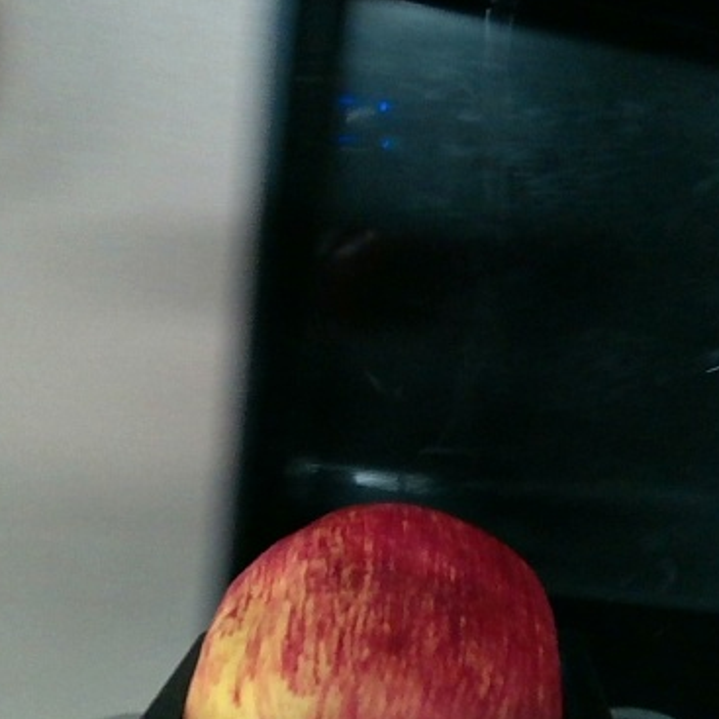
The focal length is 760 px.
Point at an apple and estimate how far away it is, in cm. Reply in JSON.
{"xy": [375, 698], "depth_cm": 11.3}
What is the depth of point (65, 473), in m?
0.286
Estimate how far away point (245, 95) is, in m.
0.243
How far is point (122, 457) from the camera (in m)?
0.285
